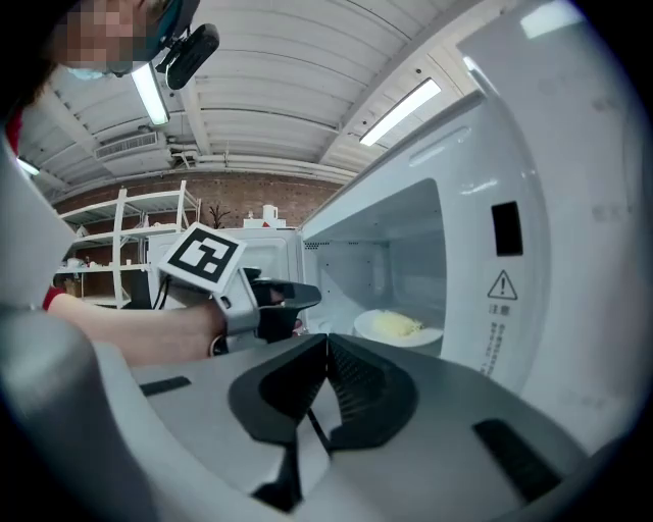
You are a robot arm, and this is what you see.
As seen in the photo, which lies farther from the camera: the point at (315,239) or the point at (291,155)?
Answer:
point at (291,155)
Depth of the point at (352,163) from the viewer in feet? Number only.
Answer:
9.0
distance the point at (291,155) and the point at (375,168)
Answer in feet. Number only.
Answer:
9.7
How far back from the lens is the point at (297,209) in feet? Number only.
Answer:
8.3
